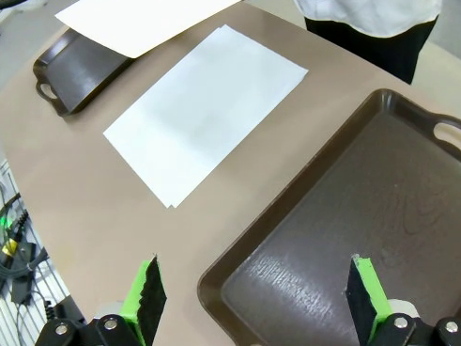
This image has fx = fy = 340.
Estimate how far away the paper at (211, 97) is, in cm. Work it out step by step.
True size ≈ 30.8 cm
Opposite edges: (136, 173), (263, 46)
Size in pixels = √((263 - 136)² + (173 - 46)²) = 180 px
Distance = focal length × true size / size in pixels = 340 × 30.8 / 180 = 58.2 cm
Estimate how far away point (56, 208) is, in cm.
52.7
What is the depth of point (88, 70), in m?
0.66
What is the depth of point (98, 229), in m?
0.49
